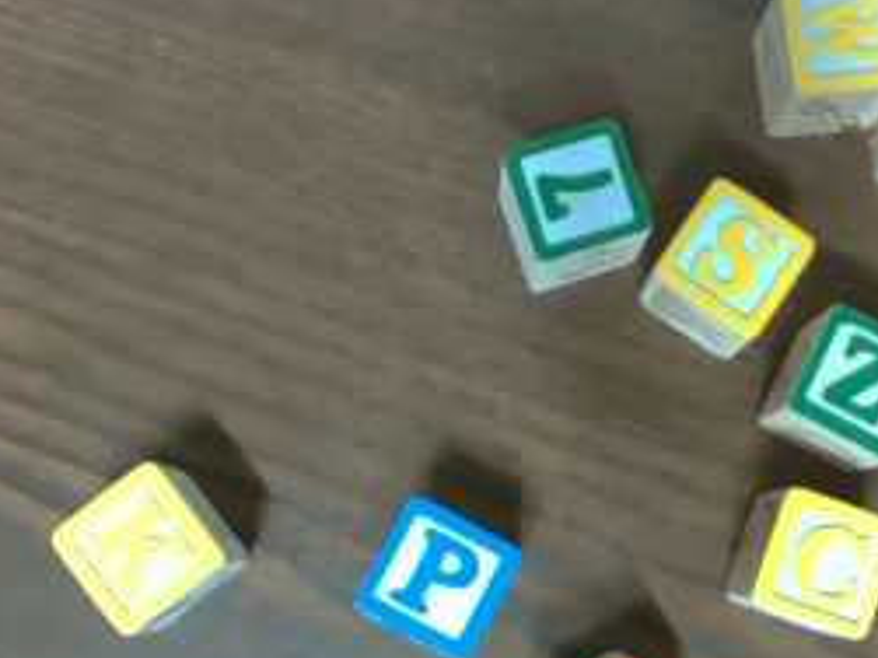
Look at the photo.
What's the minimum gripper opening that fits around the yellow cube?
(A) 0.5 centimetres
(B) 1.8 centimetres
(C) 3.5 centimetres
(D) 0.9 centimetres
C
